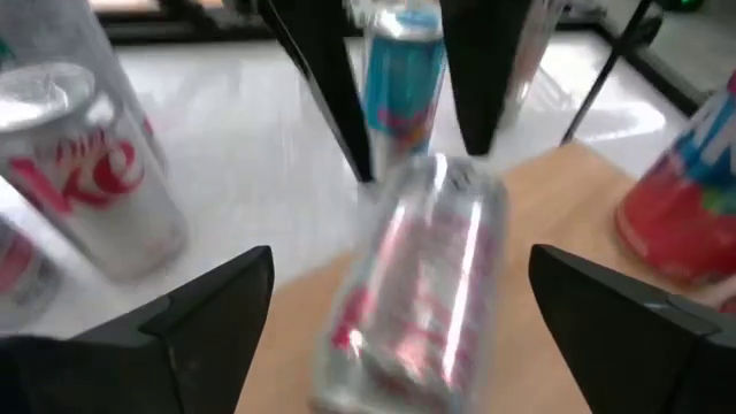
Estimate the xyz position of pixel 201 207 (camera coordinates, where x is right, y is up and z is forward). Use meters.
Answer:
(-0.129, 0.000, 0.290)

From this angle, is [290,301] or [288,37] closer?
[288,37]

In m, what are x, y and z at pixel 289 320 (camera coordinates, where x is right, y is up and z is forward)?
(-0.039, -0.056, 0.185)

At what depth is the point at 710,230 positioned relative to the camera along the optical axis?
182 mm

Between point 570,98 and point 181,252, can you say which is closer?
point 181,252

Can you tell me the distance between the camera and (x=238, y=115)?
0.366 m

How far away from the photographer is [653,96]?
418mm

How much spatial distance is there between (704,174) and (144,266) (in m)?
0.313

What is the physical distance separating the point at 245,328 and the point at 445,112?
33.6cm

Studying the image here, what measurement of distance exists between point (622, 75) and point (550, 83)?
102 mm

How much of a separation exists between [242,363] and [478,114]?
0.408ft

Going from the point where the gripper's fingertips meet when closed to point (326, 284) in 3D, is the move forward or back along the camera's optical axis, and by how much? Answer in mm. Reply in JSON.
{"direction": "forward", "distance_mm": 90}

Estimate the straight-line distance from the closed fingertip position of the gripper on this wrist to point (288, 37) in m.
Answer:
0.081

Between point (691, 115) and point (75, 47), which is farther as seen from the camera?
point (691, 115)

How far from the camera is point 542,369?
0.174 metres

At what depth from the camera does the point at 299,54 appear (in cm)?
11.7

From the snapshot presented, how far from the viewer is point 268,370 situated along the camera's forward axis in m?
0.170

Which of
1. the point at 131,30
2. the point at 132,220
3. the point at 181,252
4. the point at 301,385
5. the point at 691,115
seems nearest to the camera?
the point at 301,385

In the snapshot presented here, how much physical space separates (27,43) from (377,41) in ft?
0.648

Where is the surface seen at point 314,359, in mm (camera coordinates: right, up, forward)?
(-25, -70, 173)

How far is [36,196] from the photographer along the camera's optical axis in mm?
180

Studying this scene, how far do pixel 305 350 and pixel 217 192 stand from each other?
0.568 feet

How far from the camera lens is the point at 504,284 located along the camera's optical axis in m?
0.202

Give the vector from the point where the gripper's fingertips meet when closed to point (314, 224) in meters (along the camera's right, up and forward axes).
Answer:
(-0.051, 0.006, 0.174)

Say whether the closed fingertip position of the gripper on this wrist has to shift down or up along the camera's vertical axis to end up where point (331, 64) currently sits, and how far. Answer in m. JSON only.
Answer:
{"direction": "up", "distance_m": 0.063}

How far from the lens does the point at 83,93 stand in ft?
0.587

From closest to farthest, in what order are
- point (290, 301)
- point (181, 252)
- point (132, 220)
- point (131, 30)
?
1. point (290, 301)
2. point (132, 220)
3. point (181, 252)
4. point (131, 30)
